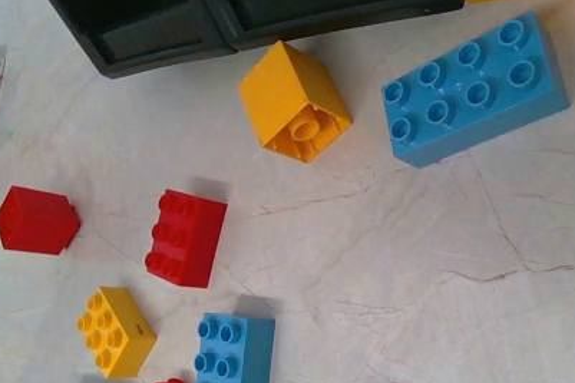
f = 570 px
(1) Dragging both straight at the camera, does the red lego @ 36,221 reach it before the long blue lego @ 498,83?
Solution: no
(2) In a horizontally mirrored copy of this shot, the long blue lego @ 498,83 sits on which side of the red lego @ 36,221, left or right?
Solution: left
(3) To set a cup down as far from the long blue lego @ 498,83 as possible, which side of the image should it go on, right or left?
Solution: left
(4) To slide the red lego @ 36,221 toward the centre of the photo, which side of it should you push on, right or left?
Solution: left
